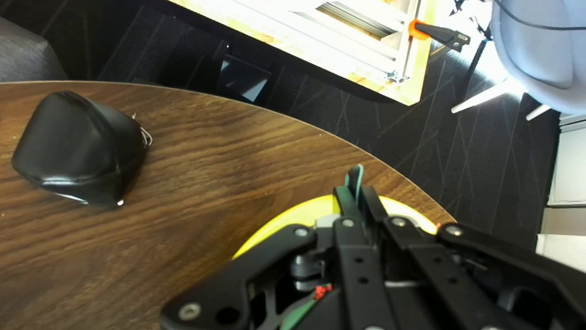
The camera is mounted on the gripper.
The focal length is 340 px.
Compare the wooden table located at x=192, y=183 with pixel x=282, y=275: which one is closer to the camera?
Pixel x=282, y=275.
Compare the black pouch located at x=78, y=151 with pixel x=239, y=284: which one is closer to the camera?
Pixel x=239, y=284.
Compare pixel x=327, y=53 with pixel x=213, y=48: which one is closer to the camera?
Pixel x=327, y=53.
